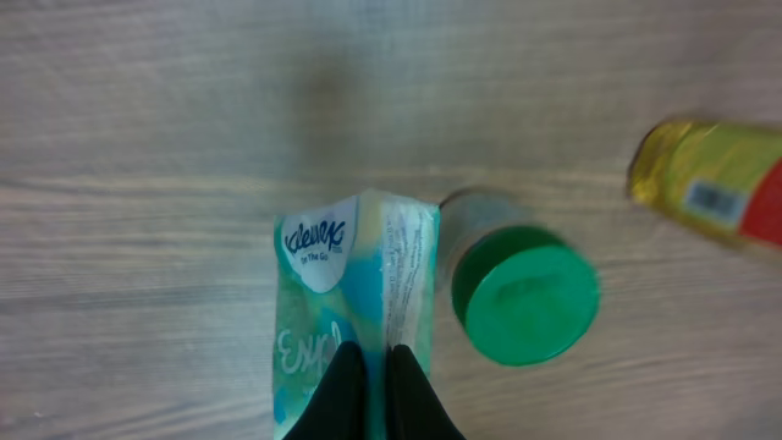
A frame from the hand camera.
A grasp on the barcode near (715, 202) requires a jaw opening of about 1.5 centimeters.
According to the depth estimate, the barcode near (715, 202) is 20.1 centimeters from the camera.
